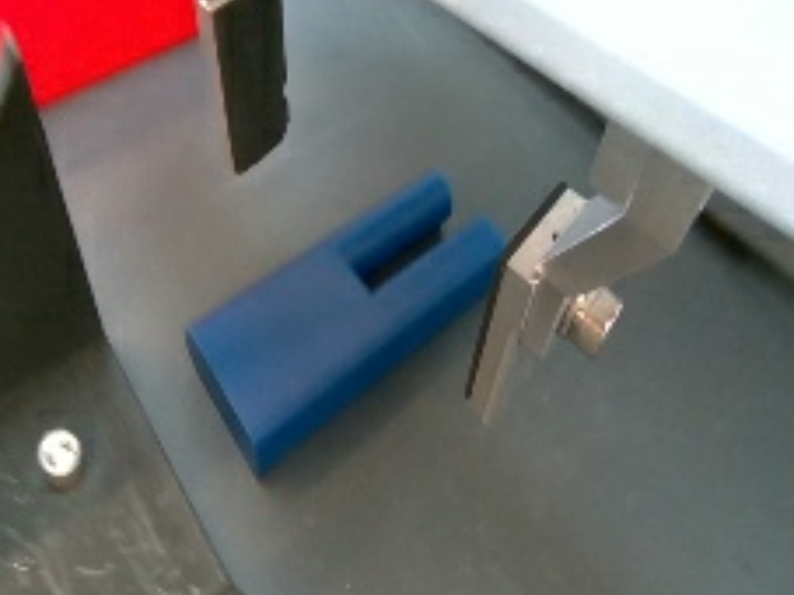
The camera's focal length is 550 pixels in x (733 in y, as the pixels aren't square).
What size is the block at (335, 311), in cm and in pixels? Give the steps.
Physical size ≈ 9.9 cm
Edge pixels: (217, 408), (447, 220)
Apparent size = √((447 - 217)² + (408 - 220)²) = 297 px
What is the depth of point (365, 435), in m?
0.16
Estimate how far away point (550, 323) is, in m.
0.10
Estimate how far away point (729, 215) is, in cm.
20.5
